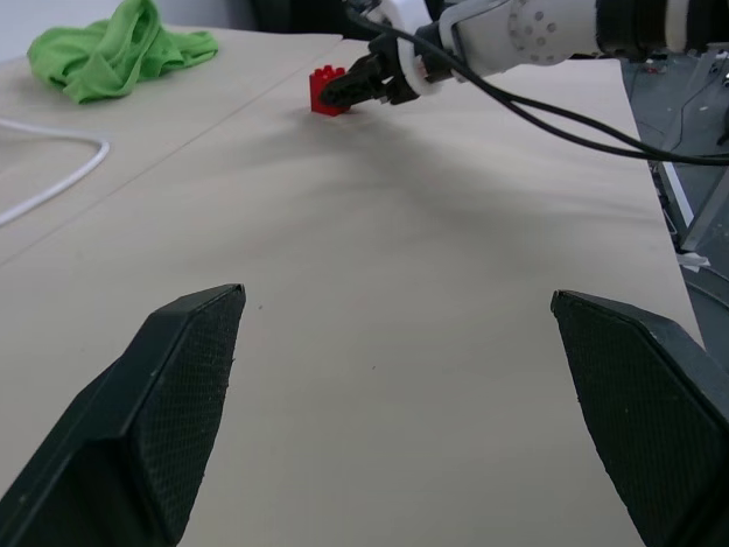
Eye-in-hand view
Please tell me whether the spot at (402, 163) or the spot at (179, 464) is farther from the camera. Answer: The spot at (402, 163).
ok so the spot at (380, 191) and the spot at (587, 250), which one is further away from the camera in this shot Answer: The spot at (380, 191).
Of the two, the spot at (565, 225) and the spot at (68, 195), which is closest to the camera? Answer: The spot at (565, 225).
